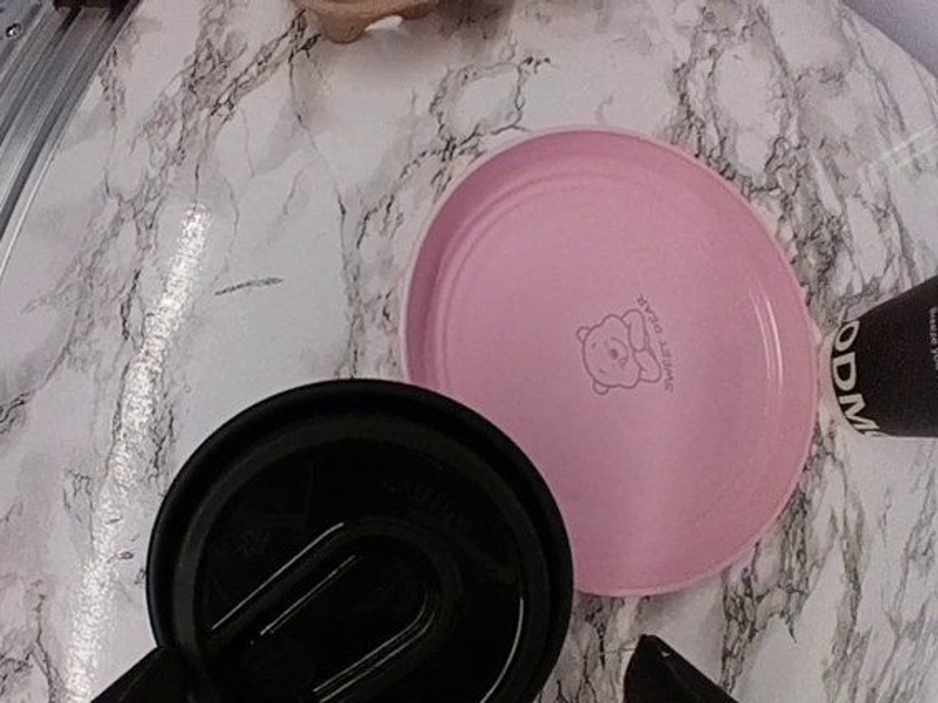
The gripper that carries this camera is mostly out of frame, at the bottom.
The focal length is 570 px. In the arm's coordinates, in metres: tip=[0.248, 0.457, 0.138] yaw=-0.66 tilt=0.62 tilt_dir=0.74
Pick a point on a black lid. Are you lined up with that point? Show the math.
Black lid: at (358, 567)
Where the gripper would land if it went straight down: (403, 668)
Gap right in the picture ~ -0.008 m
Gap up in the picture ~ 0.020 m
Picture right, in the arm's axes = (cos(yaw), sin(yaw)) = (cos(-0.66), sin(-0.66)) = (0.790, -0.613)
Picture up, in the arm's axes = (-sin(yaw), cos(yaw)) = (0.613, 0.790)
Move = gap right * picture right + gap up * picture up = -0.008 * (0.790, -0.613) + 0.020 * (0.613, 0.790) = (0.006, 0.021) m
Target = tip + move = (0.248, 0.457) + (0.006, 0.021) = (0.254, 0.478) m
Distance to move = sqrt(0.006**2 + 0.021**2) = 0.022 m
Lined up (within 0.02 m)? 0.022 >= 0.02, so no
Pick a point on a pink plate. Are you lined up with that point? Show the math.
Pink plate: at (605, 302)
Where the gripper would land if it went straight down: (403, 668)
Gap right in the picture ~ 0.103 m
Gap up in the picture ~ 0.113 m
Picture right, in the arm's axes = (cos(yaw), sin(yaw)) = (cos(-0.66), sin(-0.66)) = (0.790, -0.613)
Picture up, in the arm's axes = (-sin(yaw), cos(yaw)) = (0.613, 0.790)
Move = gap right * picture right + gap up * picture up = 0.103 * (0.790, -0.613) + 0.113 * (0.613, 0.790) = (0.151, 0.026) m
Target = tip + move = (0.248, 0.457) + (0.151, 0.026) = (0.399, 0.483) m
Distance to move = sqrt(0.151**2 + 0.026**2) = 0.153 m
Lined up (within 0.02 m)? 0.153 >= 0.02, so no
